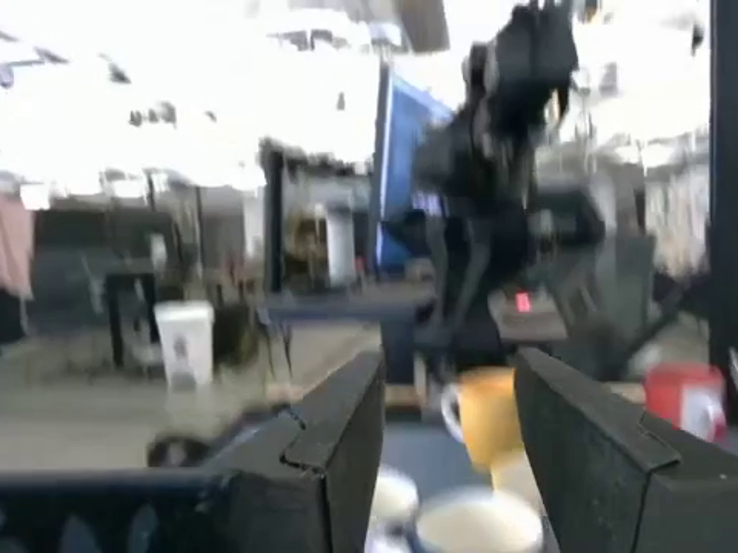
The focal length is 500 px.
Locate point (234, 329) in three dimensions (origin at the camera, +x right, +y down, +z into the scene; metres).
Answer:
(-0.977, 0.390, 3.727)

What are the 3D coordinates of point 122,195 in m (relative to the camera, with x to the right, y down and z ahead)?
(-1.949, -0.641, 4.094)

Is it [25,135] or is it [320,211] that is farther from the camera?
[25,135]

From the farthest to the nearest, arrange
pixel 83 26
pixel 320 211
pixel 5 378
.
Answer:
pixel 5 378, pixel 83 26, pixel 320 211

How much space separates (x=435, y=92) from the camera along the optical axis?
1.175m

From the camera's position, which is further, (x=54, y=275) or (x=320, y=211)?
(x=54, y=275)

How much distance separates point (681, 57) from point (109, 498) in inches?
191.29

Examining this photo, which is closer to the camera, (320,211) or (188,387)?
(320,211)

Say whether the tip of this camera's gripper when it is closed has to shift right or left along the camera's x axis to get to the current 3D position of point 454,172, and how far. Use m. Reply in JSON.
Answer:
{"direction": "right", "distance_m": 0.047}

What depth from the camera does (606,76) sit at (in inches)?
152.85

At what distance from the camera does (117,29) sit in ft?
11.200

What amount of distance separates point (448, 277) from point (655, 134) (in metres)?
4.341

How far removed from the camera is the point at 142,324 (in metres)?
3.849

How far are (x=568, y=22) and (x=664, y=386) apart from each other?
43.2cm

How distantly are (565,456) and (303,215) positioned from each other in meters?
1.306

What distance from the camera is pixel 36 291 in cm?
370.8

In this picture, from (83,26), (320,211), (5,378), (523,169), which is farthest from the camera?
(5,378)

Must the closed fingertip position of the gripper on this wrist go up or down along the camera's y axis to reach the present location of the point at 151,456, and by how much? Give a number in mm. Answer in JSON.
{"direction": "down", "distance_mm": 222}

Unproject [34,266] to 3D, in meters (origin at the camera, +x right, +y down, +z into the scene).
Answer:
(-2.367, -0.070, 3.693)

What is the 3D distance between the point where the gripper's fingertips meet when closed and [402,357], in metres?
1.143

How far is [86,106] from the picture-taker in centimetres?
397.8

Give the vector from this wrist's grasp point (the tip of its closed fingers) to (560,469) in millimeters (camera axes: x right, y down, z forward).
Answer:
(13, 12, -29)

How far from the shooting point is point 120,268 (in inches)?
148.99

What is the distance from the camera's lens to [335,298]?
1227 millimetres

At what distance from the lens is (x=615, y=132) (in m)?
3.960

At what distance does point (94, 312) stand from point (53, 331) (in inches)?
12.04

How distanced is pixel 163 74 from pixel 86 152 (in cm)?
87.6
